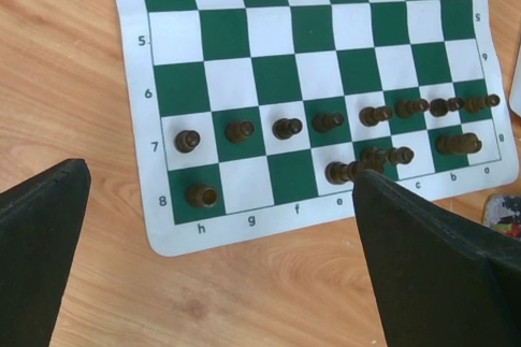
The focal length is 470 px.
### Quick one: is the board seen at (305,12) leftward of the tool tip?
no

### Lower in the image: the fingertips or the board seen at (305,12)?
the fingertips

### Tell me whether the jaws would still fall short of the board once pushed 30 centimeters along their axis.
no

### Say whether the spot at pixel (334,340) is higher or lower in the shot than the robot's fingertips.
lower

